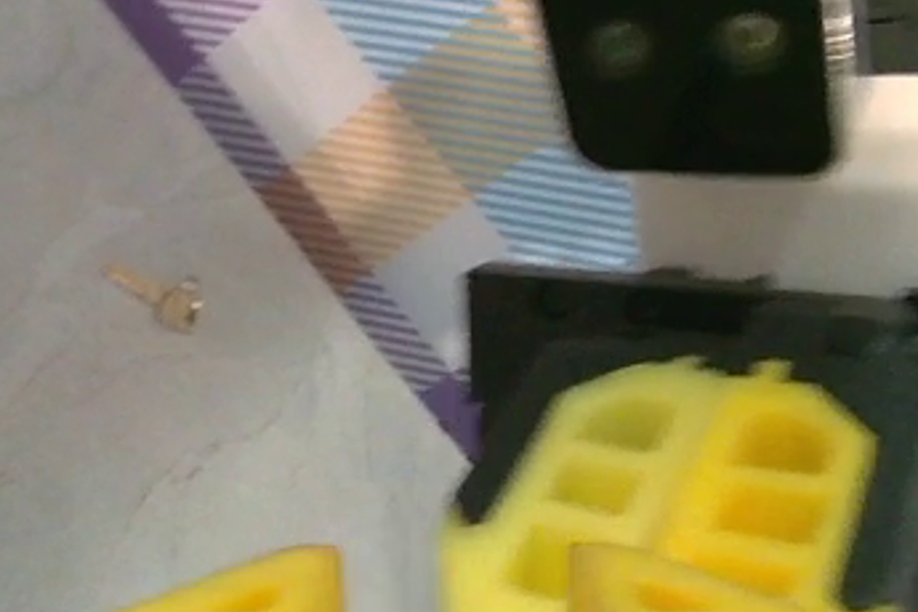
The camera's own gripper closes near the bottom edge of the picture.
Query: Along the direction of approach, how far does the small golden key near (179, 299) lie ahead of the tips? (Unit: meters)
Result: approx. 0.367 m
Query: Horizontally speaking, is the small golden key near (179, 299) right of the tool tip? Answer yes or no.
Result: no
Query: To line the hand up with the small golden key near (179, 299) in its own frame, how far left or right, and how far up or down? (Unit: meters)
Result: left: 0.128 m, down: 0.189 m
